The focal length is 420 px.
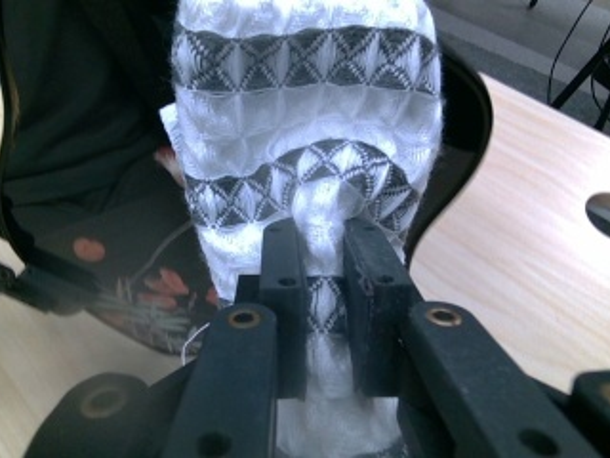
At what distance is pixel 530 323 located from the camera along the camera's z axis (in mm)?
305

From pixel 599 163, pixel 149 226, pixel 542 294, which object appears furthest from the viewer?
pixel 599 163

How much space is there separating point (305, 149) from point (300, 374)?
5.2cm

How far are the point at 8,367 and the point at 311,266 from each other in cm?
27.8

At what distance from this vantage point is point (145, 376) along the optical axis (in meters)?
0.27

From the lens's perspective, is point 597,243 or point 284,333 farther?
point 597,243

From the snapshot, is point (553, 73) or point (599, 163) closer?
point (599, 163)

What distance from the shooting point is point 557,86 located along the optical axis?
131.6 centimetres

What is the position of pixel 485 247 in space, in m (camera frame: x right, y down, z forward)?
(0.141, 0.014, 0.335)

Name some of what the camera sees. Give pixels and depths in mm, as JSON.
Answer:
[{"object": "cloth", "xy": [307, 172], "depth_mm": 101}]

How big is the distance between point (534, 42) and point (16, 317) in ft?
5.44

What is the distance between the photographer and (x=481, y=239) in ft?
1.11

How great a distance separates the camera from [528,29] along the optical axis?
1.47m

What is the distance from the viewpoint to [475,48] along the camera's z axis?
141.2 centimetres

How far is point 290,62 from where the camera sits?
9.1 cm

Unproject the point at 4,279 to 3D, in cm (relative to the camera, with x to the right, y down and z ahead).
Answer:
(-14.4, 2.4, 18.9)

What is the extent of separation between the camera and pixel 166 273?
206mm

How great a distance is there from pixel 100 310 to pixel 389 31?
0.22m
